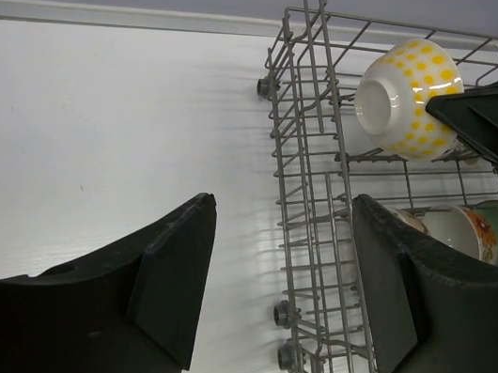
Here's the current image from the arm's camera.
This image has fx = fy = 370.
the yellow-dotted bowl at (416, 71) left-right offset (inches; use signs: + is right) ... 4.4
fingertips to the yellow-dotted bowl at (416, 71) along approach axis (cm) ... 18.5
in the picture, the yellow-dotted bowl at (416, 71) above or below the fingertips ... above
